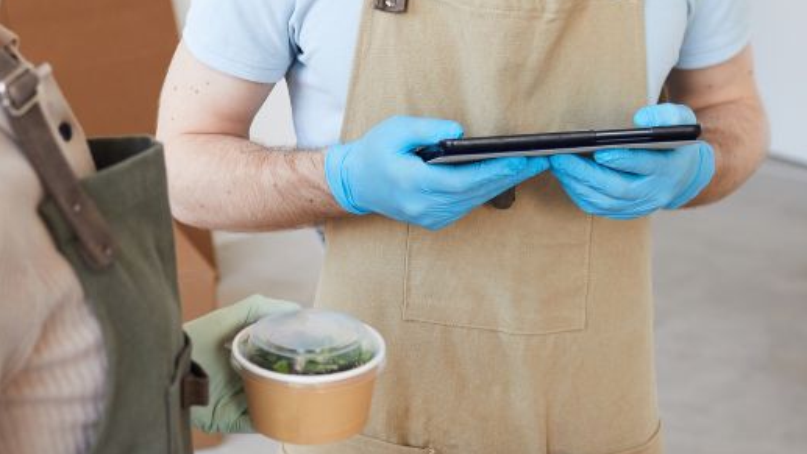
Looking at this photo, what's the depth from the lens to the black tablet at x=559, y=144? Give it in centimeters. around 174.0 cm
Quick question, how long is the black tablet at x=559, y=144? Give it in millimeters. around 228 mm
